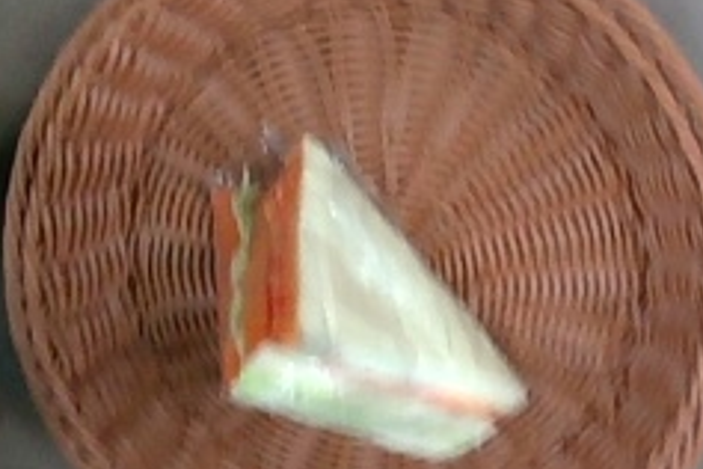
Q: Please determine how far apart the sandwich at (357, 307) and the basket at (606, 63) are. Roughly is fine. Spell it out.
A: One hundred thirty-two millimetres
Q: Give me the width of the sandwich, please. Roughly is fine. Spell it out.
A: One hundred thirty-five millimetres
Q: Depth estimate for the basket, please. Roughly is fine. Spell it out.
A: Four hundred twenty-nine millimetres
